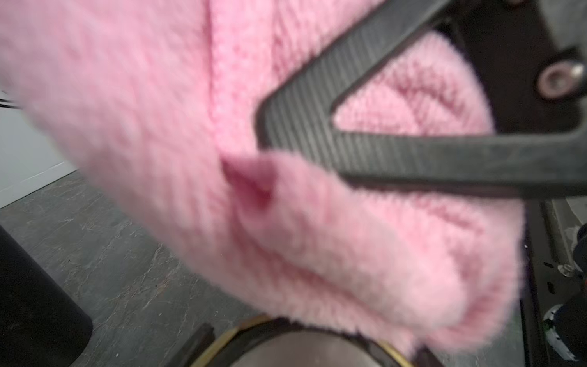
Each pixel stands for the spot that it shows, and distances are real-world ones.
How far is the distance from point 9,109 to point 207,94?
0.594 metres

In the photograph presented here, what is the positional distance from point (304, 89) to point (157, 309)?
1.083ft

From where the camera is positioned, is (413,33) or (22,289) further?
(22,289)

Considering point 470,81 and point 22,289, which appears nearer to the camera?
point 470,81

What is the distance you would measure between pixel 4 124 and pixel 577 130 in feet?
2.138

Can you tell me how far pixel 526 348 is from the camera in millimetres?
260

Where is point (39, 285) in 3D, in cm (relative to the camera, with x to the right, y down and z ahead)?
(-21.4, 8.1, 22.9)

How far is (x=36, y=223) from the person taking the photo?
1.322 feet

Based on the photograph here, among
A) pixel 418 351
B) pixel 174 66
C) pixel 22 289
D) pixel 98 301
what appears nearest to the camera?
pixel 174 66

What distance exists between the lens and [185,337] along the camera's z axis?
27.7cm

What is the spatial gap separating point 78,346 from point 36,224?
238 millimetres

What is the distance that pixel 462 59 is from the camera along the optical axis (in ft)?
0.196

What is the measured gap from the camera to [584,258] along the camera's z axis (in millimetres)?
217

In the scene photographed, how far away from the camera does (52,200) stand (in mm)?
441

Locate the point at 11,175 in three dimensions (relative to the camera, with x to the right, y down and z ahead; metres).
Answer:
(-0.473, -0.013, 0.461)

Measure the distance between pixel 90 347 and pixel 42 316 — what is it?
0.067 meters

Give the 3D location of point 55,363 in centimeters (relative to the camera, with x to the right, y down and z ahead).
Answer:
(-21.8, 15.5, 24.9)

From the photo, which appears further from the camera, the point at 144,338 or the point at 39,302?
the point at 144,338

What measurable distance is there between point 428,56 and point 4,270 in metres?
0.296

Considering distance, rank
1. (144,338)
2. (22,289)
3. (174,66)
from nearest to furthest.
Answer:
(174,66)
(22,289)
(144,338)

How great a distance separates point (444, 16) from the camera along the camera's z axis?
5.7 cm

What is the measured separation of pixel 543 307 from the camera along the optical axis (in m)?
0.277

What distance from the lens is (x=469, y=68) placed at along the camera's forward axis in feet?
0.197
